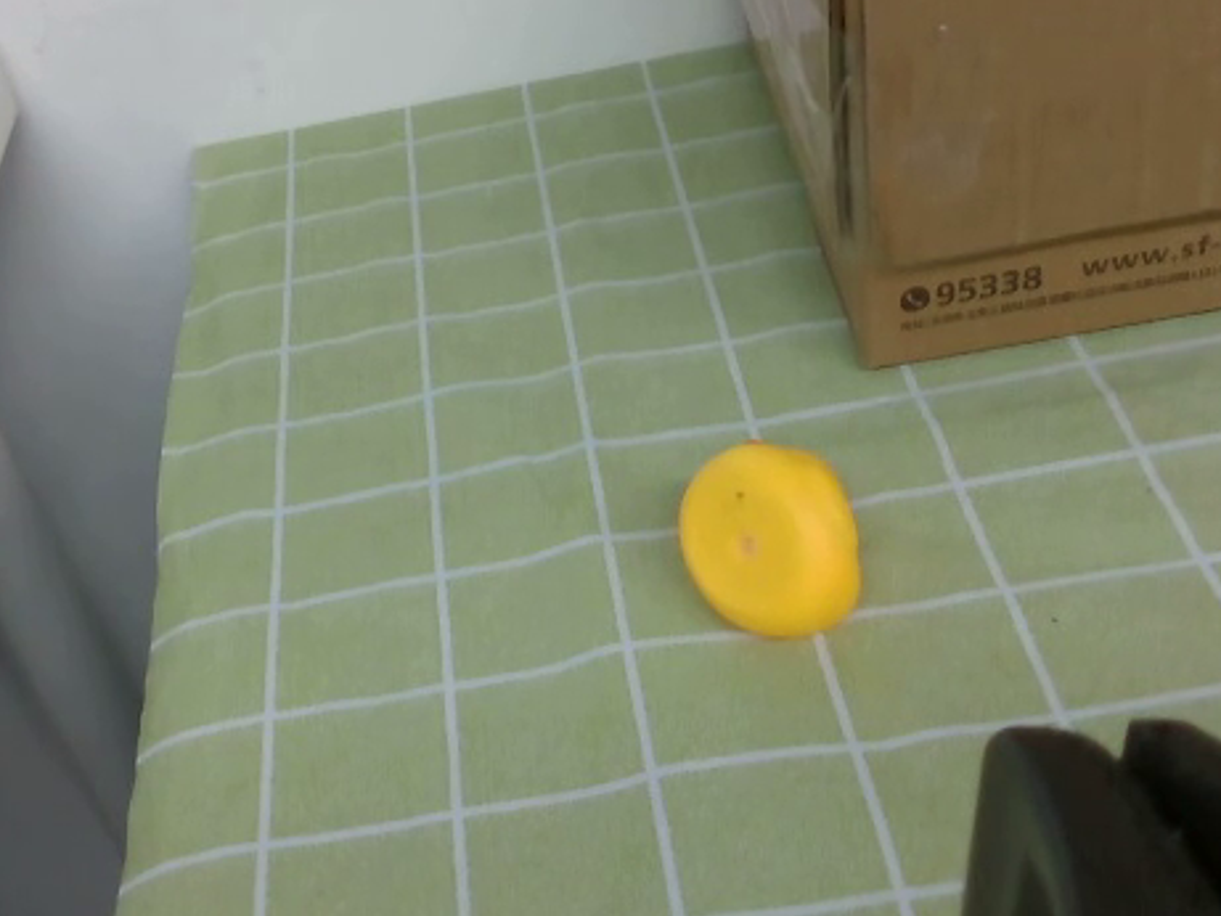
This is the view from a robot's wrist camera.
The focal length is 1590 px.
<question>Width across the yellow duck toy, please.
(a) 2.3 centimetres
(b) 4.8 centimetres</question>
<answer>(b) 4.8 centimetres</answer>
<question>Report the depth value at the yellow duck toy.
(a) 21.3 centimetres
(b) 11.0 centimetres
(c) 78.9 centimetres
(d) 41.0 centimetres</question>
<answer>(d) 41.0 centimetres</answer>
